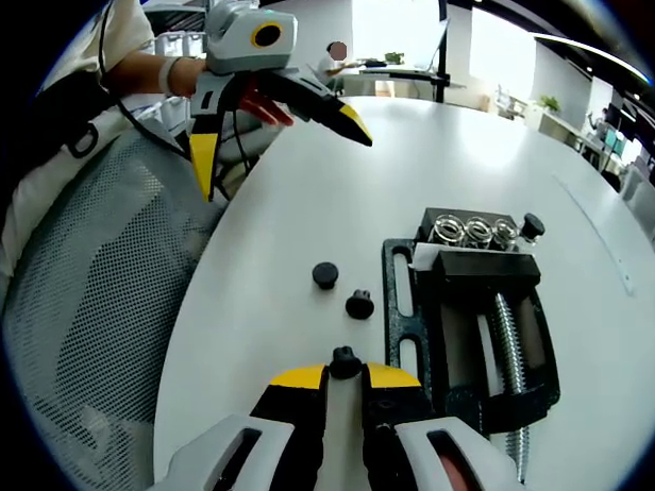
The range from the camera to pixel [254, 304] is 16.4 centimeters.
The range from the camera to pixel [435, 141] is 33.4 centimeters.
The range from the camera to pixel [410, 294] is 15.3 centimeters.
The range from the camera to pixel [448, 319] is 11.4 centimeters.
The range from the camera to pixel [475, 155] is 30.0 centimeters.
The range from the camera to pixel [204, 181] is 12.3 centimeters.
